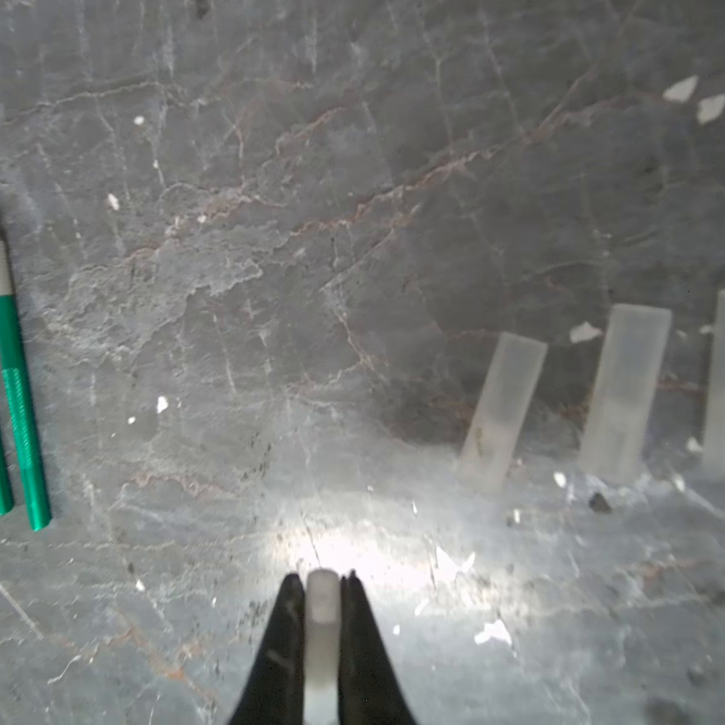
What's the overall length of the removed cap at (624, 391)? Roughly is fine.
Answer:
2 inches
